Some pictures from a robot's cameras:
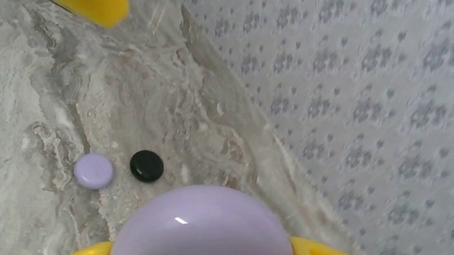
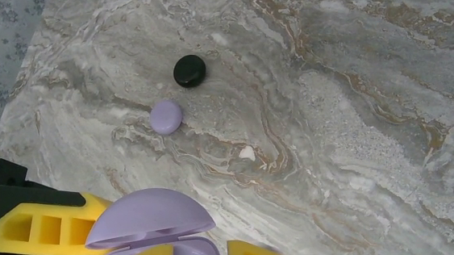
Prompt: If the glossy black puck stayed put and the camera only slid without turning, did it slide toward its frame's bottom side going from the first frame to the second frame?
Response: yes

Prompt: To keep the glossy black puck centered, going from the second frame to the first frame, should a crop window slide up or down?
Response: down

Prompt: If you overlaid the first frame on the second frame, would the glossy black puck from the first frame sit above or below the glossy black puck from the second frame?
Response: below

